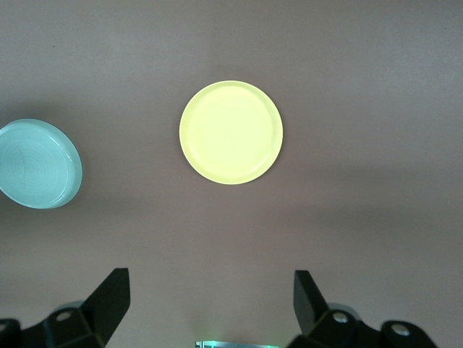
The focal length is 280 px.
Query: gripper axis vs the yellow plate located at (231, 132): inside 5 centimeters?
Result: no
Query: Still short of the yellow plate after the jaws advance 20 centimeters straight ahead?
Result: yes
